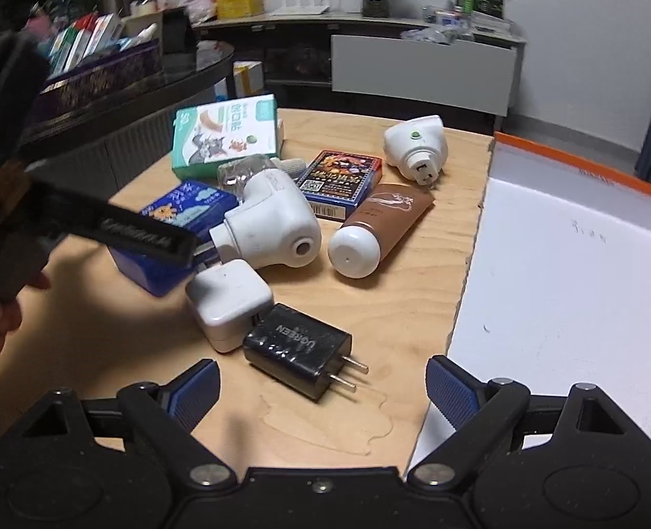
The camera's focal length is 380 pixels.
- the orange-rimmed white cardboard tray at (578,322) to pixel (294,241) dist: 191mm
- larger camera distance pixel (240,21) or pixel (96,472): pixel (240,21)
